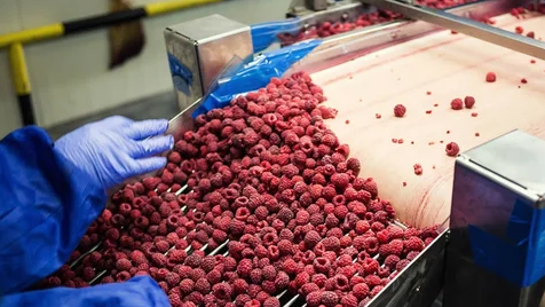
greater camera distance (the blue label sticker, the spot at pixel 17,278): the blue label sticker
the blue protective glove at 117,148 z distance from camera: 1.41 meters
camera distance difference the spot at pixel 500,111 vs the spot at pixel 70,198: 0.21 meters
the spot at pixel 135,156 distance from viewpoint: 1.43 meters
